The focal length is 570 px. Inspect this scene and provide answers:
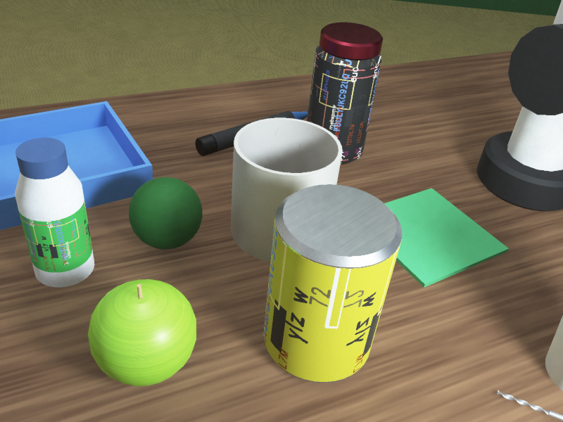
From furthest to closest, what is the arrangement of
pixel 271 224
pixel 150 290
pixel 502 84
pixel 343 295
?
pixel 502 84 > pixel 271 224 > pixel 150 290 > pixel 343 295

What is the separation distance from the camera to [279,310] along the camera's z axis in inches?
13.51

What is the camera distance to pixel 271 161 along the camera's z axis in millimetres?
486

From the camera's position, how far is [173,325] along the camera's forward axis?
0.33 meters

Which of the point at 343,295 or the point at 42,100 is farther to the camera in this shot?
the point at 42,100

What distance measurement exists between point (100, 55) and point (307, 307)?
96.06 inches

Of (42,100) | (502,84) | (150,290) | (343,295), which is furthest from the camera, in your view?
(42,100)

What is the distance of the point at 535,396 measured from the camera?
37.3 cm

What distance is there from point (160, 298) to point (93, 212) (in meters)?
0.18

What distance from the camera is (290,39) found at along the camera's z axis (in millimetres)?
2847

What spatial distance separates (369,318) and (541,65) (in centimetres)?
29.0

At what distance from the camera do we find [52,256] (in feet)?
1.29

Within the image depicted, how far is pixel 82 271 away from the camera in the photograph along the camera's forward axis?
1.363 feet

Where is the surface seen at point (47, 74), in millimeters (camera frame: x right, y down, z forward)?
(-958, -560, 2320)

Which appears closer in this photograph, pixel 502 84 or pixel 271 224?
pixel 271 224

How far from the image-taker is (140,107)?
633 millimetres

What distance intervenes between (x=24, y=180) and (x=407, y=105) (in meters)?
0.47

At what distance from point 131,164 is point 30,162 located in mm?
185

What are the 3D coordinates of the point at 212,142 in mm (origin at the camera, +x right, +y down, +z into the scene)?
(-68, -68, 558)

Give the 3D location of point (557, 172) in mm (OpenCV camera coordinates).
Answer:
(259, -36, 530)

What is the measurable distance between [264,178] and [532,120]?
271 mm

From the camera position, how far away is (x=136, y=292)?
0.34 m
